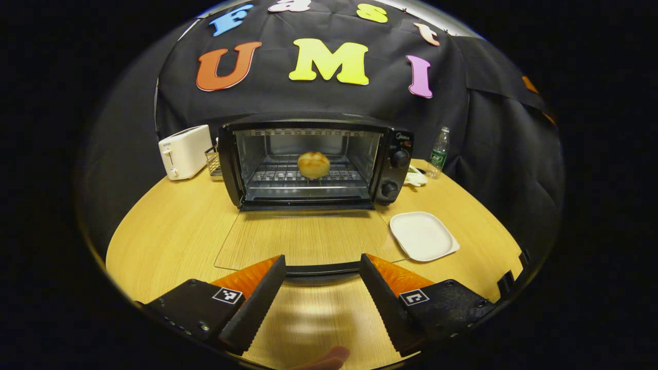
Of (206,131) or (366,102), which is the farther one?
(366,102)

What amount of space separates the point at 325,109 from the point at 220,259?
0.613 metres

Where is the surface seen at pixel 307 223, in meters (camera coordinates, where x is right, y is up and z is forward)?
(-0.035, -0.070, 0.285)

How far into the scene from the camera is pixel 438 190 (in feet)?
1.378

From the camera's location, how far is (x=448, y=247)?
228mm

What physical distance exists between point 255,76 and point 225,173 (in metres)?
0.511

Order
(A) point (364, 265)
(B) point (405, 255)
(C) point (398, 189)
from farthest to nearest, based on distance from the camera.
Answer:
(C) point (398, 189) → (B) point (405, 255) → (A) point (364, 265)

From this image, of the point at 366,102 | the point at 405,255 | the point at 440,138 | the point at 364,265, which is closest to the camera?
the point at 364,265

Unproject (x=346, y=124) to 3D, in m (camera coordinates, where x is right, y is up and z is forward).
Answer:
(0.029, 0.108, 0.226)

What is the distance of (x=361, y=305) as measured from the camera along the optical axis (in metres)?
0.154

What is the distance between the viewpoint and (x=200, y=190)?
33.7cm

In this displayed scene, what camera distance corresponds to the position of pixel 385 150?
0.837 ft

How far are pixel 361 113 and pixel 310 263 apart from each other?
0.615 metres

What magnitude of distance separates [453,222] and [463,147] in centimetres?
68.0

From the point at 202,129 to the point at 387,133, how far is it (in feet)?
1.821

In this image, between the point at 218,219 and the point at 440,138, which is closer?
the point at 218,219

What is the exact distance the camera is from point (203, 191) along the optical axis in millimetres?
334

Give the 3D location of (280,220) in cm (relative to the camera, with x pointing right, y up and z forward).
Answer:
(-8.4, -6.7, 28.6)

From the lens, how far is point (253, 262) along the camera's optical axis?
20.1cm

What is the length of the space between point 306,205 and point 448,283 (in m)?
0.260

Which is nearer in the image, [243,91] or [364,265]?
[364,265]

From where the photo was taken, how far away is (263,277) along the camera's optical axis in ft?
0.315

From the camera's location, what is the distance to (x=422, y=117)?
622mm
